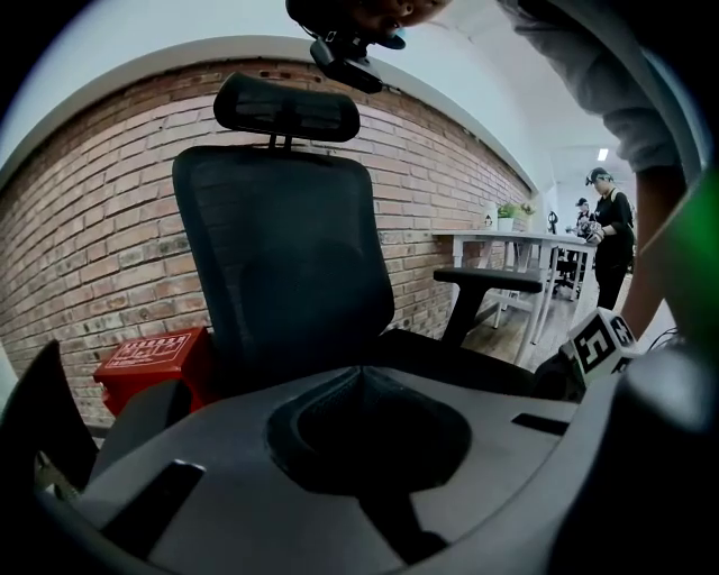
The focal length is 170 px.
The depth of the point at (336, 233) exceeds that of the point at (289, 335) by 10 cm.
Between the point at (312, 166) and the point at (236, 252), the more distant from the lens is the point at (312, 166).
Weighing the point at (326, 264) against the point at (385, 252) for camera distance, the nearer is the point at (326, 264).
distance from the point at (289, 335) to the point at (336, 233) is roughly 29 cm
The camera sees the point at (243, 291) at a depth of 31 cm.
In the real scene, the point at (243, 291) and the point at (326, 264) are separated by 21 cm, point to point.
